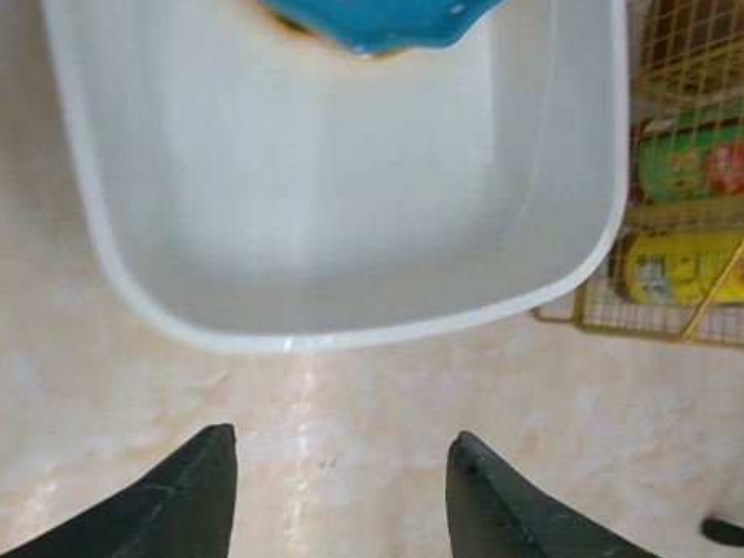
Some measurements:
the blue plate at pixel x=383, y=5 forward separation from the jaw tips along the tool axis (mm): 287
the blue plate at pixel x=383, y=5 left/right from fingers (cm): 2.4 right
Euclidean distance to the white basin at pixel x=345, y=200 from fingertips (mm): 274
